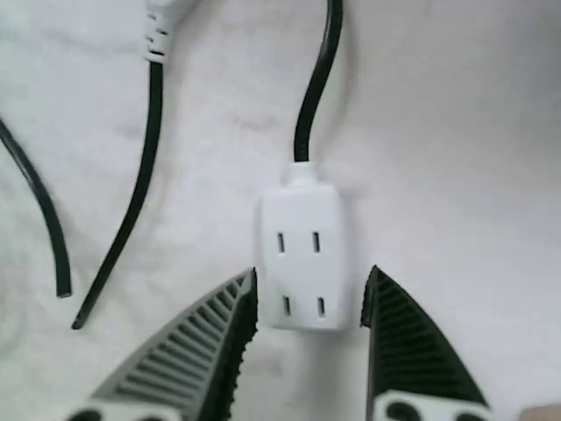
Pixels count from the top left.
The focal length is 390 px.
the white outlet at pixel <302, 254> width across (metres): 0.034
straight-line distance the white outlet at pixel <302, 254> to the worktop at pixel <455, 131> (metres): 0.066
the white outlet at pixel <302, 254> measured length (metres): 0.063
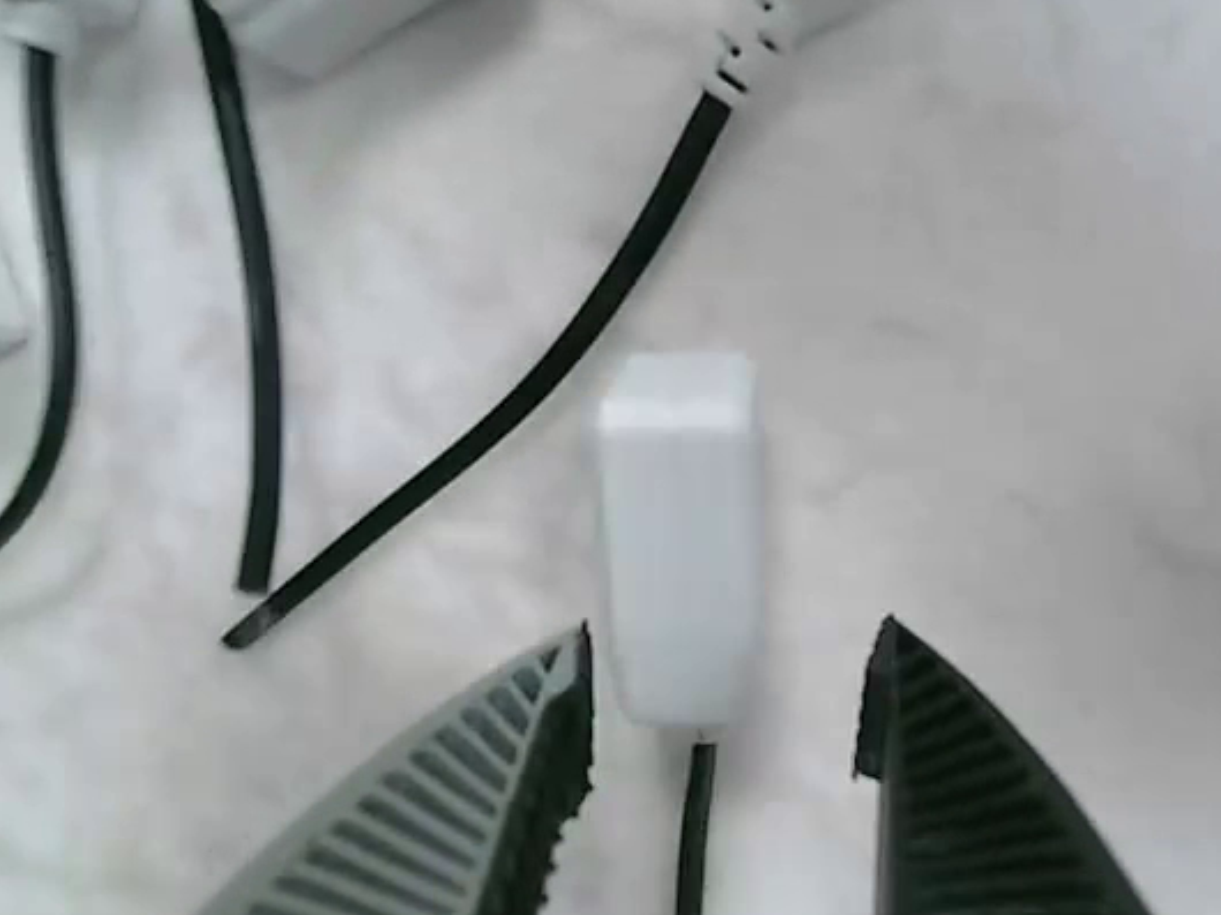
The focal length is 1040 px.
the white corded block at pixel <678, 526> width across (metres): 0.023
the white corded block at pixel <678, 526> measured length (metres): 0.057
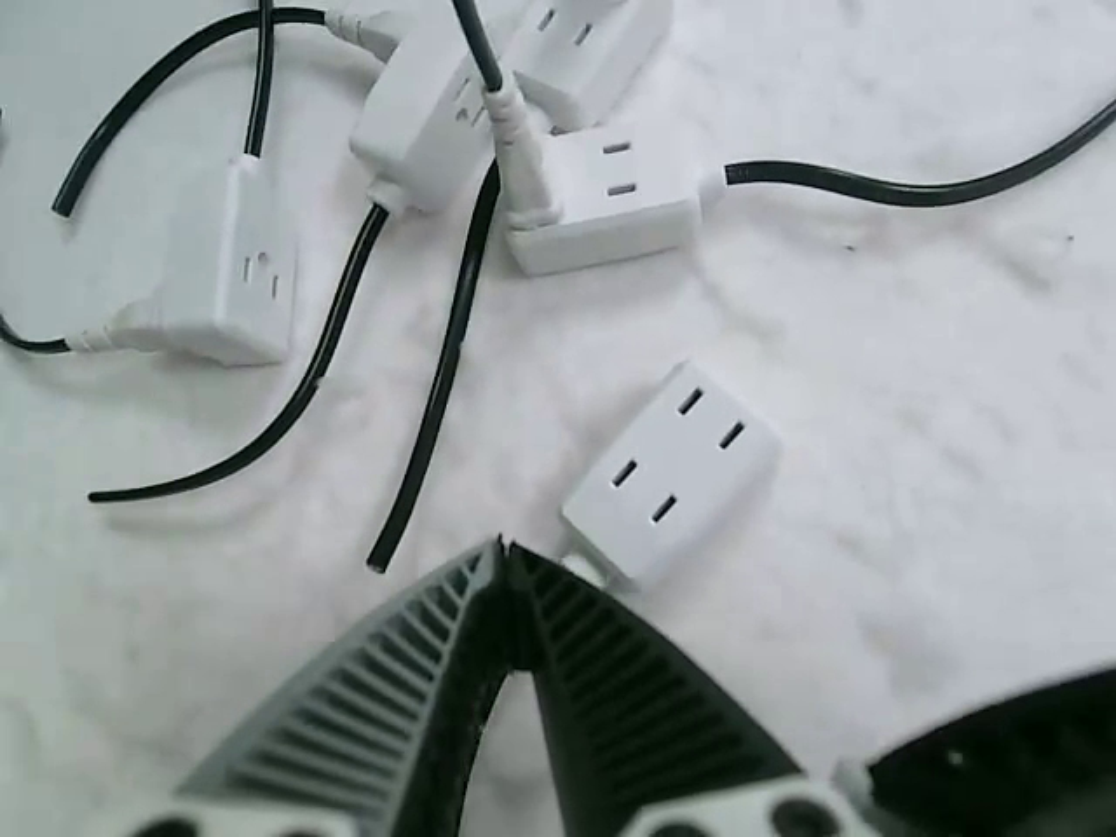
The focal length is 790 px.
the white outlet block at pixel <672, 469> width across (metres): 0.030
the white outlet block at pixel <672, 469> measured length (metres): 0.048
